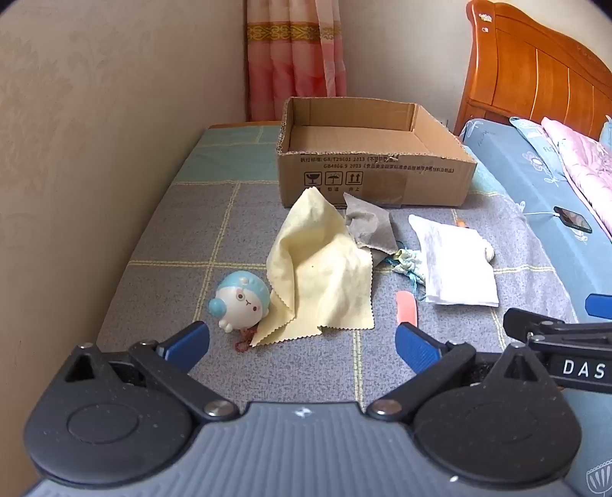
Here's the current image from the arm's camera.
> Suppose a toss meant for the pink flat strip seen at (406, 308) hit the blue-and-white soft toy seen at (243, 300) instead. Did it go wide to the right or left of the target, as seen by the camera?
Left.
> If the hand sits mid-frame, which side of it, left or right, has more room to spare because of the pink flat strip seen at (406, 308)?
Left.
